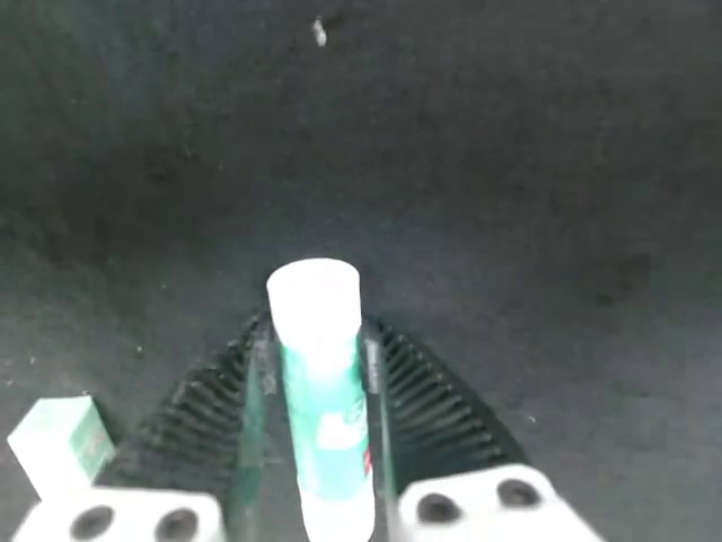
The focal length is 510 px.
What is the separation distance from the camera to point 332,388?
12.3 centimetres

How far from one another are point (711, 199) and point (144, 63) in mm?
135

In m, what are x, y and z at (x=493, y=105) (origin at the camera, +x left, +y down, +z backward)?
(-0.031, -0.036, -0.114)

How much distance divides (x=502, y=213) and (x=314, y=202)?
0.152 feet

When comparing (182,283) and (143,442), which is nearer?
(143,442)

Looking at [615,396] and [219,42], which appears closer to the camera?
[219,42]

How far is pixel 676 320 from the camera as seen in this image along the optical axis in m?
0.14

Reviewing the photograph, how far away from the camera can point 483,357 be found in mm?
144

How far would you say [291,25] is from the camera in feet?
0.35

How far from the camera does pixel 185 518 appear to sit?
7.6 cm

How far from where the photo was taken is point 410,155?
119 millimetres

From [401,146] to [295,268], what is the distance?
3.9cm

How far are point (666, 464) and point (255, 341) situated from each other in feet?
0.45

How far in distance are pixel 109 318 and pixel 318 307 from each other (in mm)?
62

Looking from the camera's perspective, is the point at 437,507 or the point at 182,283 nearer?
the point at 437,507

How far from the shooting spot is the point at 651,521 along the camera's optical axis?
6.89 inches

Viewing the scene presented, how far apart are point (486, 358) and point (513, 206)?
0.149ft

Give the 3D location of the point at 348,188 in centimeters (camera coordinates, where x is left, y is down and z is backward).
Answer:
(0.2, -1.9, -12.3)

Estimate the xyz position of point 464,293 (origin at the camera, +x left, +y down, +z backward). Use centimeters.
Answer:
(-2.9, 0.7, -13.5)

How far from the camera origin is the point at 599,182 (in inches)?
4.81

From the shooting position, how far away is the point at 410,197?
0.12 m
